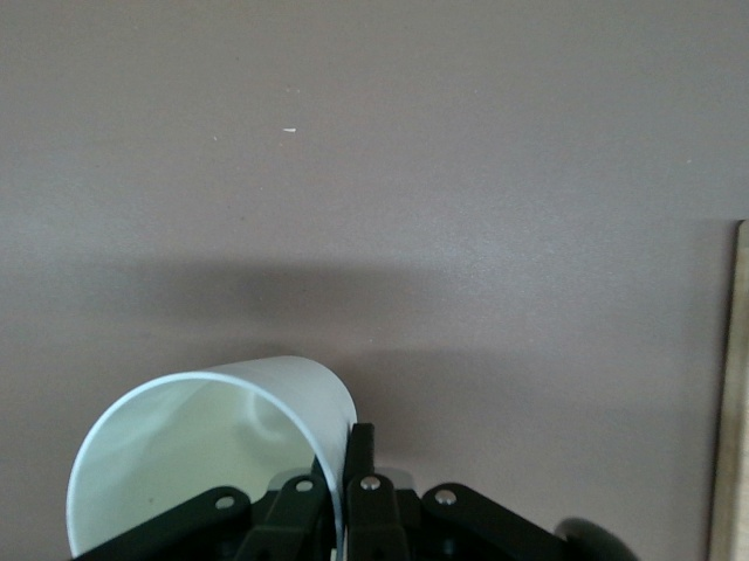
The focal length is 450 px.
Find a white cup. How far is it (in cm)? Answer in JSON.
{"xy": [240, 423], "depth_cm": 21.3}
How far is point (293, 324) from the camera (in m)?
0.23
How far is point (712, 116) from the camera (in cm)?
22.4
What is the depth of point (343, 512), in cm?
12.6
